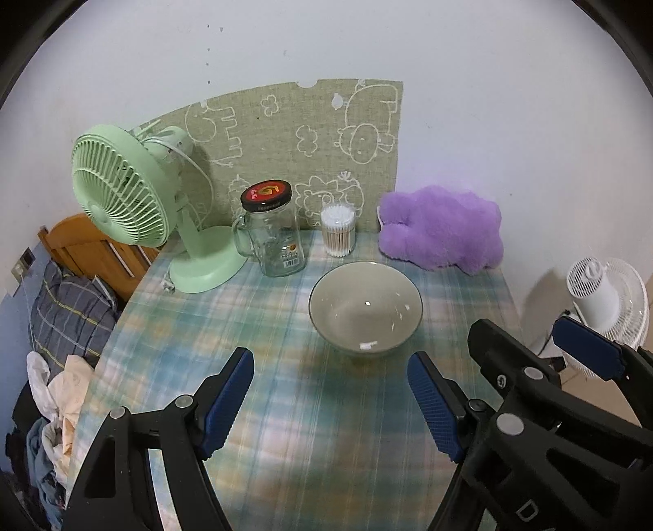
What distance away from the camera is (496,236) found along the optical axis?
0.35 m

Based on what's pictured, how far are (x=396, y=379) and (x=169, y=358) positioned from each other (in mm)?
322

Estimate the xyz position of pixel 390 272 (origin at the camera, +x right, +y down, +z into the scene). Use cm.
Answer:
(7.6, -1.6, 30.6)

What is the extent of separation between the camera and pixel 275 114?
322mm

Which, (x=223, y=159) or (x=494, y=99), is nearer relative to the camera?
(x=494, y=99)

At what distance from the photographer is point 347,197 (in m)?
0.43

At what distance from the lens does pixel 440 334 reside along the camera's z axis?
1.031 ft

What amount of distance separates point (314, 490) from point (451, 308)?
0.996 ft

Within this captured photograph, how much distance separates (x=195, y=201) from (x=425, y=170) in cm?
45.4

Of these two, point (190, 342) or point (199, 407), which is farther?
point (190, 342)

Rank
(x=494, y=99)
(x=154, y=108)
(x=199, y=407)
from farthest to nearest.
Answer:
(x=154, y=108)
(x=494, y=99)
(x=199, y=407)

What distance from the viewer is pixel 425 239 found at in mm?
360

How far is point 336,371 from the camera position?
294mm

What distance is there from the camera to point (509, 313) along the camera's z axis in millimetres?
321

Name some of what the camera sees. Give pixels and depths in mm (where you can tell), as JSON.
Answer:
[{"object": "cotton swab tub", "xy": [338, 231], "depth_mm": 381}, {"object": "plaid tablecloth", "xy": [286, 409], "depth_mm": 264}, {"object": "purple plush cushion", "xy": [441, 233], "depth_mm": 348}, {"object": "green desk fan", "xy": [135, 196], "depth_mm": 207}, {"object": "grey-green bowl", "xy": [365, 309], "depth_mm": 325}, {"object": "lidded glass jar", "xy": [274, 233]}]

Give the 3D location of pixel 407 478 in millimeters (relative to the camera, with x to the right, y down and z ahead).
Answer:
(84, 208, 200)

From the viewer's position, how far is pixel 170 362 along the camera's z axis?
0.999 ft

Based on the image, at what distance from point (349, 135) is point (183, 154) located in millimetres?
255
